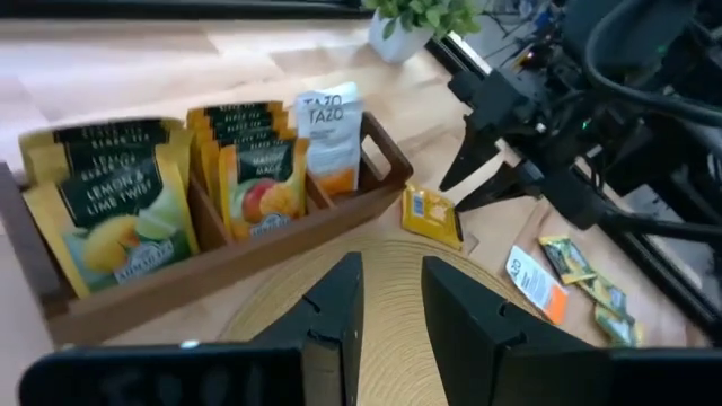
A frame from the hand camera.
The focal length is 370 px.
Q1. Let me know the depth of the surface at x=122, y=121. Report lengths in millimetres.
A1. Approximately 168 millimetres.

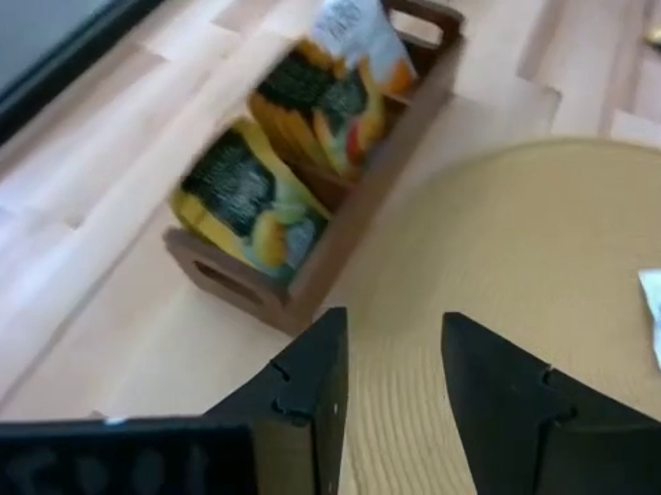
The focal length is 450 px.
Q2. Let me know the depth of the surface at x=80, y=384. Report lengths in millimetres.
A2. Approximately 260 millimetres.

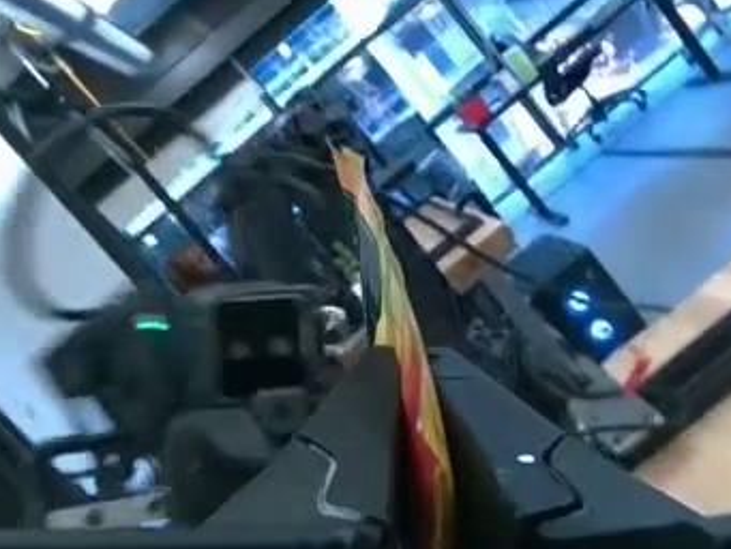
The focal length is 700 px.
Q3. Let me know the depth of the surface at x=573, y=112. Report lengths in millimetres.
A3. Approximately 3834 millimetres.

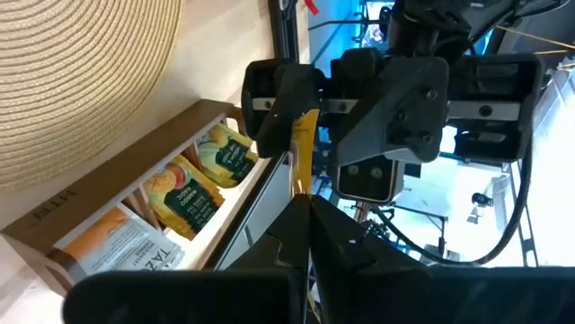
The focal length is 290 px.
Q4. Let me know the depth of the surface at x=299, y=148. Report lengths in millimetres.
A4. Approximately 114 millimetres.

